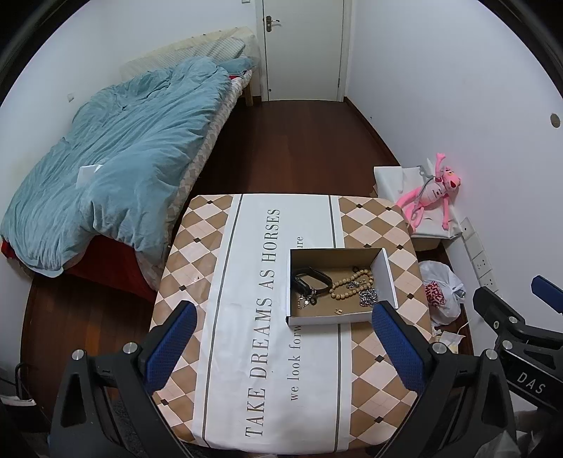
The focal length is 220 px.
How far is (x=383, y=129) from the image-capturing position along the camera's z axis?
1.374m

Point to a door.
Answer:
(302, 49)

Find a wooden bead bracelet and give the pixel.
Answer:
[348, 283]

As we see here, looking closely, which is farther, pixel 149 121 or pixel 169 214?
pixel 149 121

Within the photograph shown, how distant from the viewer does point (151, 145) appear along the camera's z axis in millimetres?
489

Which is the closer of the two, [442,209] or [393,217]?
[393,217]

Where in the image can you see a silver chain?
(368, 298)

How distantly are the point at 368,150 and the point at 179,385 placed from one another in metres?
1.737

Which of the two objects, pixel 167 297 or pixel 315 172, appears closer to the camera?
pixel 167 297

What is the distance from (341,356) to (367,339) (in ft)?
0.191

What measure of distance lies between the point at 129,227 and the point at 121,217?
3.0cm

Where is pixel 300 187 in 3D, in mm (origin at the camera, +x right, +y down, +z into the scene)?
(104, -301, 1226)

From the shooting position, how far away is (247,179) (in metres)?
1.276

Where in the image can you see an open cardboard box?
[387, 272]

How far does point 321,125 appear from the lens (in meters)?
1.706

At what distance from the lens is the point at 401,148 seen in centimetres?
117.3

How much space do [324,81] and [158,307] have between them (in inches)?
98.31

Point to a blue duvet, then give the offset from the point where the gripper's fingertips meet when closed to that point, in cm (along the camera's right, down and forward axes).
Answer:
(115, 169), offset (-41.6, -20.9, 27.0)

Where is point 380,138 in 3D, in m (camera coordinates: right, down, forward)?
(0.776, -0.793, 1.445)

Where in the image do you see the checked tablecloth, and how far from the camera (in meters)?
(246, 282), 0.414 meters

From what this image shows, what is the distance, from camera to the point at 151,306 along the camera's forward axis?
2.710 ft

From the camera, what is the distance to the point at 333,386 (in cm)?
29.6

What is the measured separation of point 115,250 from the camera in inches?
18.16
